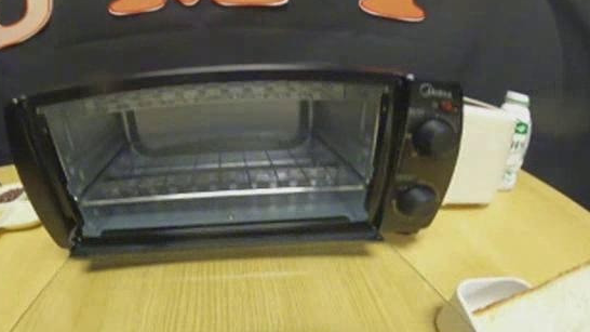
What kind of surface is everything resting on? A light wooden table
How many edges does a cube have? 12 edges
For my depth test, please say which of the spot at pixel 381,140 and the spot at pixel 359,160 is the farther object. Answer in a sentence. It would be the spot at pixel 359,160.
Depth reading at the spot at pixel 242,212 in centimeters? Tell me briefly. Estimated at 33.3 cm.
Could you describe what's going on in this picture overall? A black toaster oven with two knobs on its right side sits on a light wooden table in front of a dark backdrop with orange shapes on it. A white object and a white bottle with some green on it stand behind it to the right. Part of a white dish and what looks like a slice of bread show at the lower right.
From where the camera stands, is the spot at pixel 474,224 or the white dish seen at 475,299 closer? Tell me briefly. The white dish seen at 475,299, I think.
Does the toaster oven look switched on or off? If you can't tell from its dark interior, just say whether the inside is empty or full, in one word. Empty
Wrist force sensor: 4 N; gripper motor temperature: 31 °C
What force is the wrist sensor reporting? 4 N
